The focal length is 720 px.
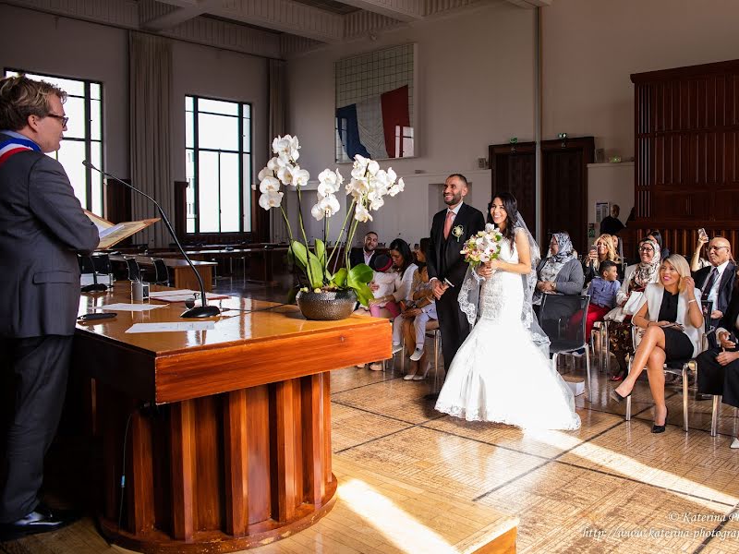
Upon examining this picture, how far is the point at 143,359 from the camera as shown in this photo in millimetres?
2259

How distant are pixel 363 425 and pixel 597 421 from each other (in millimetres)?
1584

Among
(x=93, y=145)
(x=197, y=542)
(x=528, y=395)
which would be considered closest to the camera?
(x=197, y=542)

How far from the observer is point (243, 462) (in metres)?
2.52

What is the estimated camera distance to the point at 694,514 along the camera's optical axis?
3.29 meters

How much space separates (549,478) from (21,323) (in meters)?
2.66

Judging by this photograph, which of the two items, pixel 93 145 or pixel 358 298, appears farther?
pixel 93 145

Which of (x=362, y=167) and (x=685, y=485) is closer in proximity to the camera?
(x=362, y=167)

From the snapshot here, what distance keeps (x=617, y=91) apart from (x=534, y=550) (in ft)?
34.0

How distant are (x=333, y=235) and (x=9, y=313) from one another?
14.3 metres

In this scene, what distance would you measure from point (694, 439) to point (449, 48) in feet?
37.2

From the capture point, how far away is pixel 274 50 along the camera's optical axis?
59.5 ft

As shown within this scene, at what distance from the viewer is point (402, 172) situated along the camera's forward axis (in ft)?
50.9

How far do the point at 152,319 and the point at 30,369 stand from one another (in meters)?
0.53

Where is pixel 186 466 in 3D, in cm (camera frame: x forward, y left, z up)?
(248, 63, -65)

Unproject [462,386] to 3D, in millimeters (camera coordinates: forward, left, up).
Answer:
(4854, -627, -739)

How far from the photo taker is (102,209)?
1587cm

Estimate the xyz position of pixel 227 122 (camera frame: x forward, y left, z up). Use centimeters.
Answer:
(1780, 348, 380)

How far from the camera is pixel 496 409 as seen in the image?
466 centimetres

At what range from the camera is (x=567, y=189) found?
12789mm

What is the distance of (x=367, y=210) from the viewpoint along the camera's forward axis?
9.89 ft

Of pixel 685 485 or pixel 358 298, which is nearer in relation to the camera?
pixel 358 298

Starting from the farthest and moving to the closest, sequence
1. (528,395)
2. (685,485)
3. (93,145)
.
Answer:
1. (93,145)
2. (528,395)
3. (685,485)
